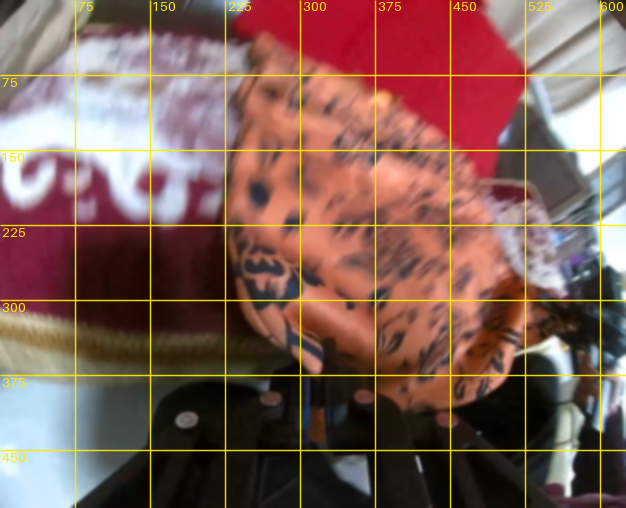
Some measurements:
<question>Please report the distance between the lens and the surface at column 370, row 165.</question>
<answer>0.266 m</answer>
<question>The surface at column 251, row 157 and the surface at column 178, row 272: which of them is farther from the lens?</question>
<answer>the surface at column 251, row 157</answer>
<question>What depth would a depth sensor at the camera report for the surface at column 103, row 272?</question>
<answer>0.130 m</answer>
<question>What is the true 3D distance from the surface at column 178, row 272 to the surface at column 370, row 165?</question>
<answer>0.211 m</answer>
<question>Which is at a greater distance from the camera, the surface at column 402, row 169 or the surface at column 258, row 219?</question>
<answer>the surface at column 402, row 169</answer>
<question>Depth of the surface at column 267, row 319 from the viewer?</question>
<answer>0.113 m</answer>
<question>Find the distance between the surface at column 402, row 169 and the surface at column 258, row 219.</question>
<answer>0.204 m</answer>
